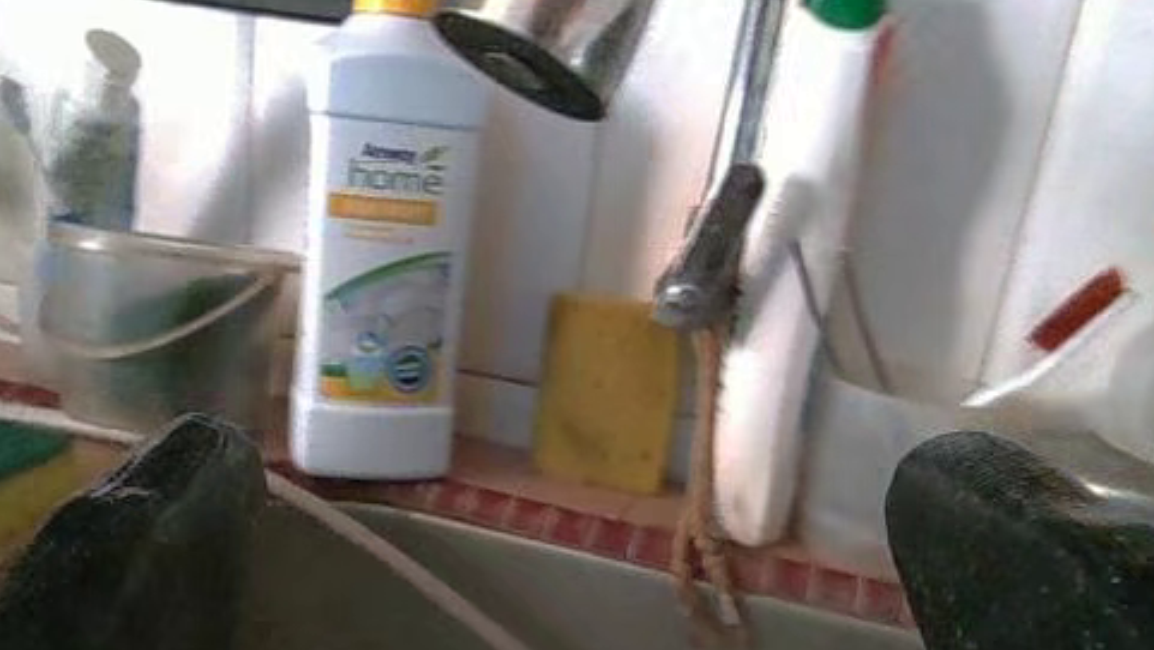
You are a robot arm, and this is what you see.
Question: Width of the yellow sponge at (615, 363) greater than 9 cm? (Y/N)
Answer: N

Question: Measure the yellow sponge at (615, 363) for me, longest side.
Answer: About 8.7 cm

